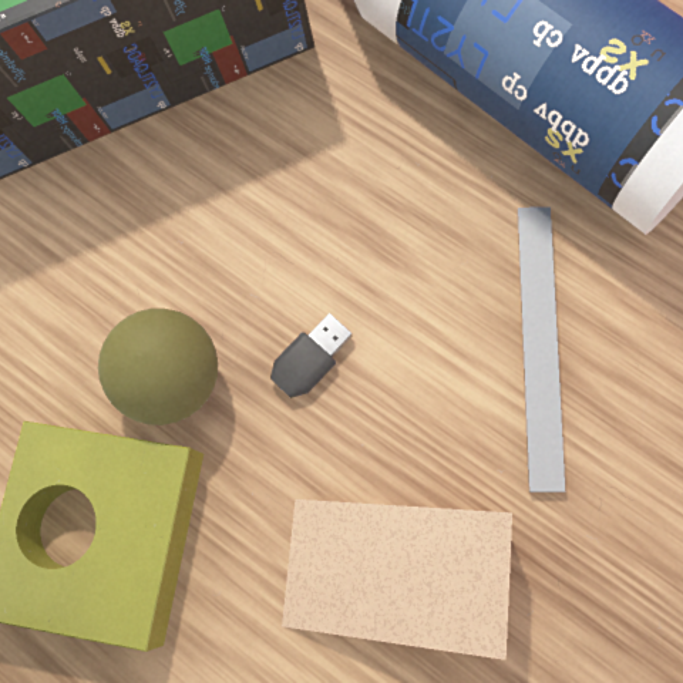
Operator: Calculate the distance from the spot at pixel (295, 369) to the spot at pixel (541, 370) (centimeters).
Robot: 9.2 centimeters
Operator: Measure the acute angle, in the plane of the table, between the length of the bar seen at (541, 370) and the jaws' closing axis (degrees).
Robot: 89°
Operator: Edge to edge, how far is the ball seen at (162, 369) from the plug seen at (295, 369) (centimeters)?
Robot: 2.0 centimeters
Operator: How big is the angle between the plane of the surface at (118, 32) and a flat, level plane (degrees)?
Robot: 90°
